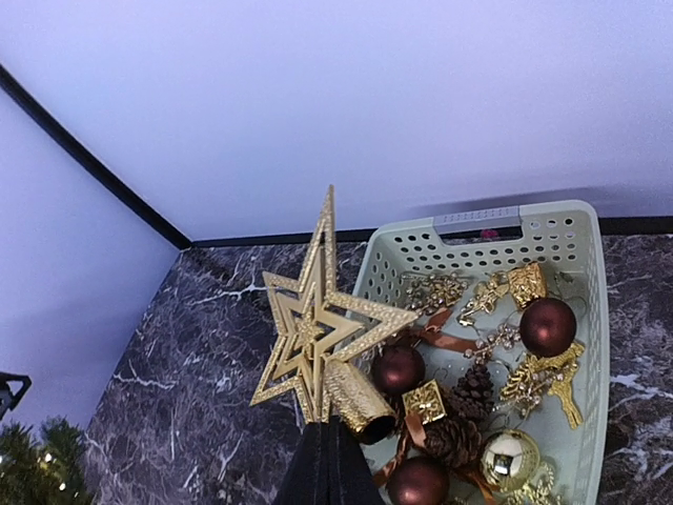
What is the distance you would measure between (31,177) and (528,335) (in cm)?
91.1

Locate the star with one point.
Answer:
(315,316)

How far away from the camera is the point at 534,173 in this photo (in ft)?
1.030

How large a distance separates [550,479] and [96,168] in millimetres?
930

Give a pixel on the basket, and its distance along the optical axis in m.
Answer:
(573, 237), 0.255 m

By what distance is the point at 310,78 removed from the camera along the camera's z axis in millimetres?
334

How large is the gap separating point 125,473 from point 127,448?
4.8 centimetres

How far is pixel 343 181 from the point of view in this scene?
45.2cm

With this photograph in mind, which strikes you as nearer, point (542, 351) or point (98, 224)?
point (542, 351)

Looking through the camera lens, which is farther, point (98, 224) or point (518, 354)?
point (98, 224)

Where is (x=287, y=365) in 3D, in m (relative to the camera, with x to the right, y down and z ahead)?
(-0.013, 0.037, 0.115)

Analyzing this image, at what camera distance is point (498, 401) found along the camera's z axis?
25.9cm

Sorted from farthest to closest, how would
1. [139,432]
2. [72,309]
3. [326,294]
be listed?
[72,309] → [139,432] → [326,294]

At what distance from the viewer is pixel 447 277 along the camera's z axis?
36.1cm

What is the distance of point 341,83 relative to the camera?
326 mm

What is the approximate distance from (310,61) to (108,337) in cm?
75.9

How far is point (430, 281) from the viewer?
1.210ft

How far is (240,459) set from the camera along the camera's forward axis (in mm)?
372

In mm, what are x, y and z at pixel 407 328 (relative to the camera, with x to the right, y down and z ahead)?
(80, 75, 348)
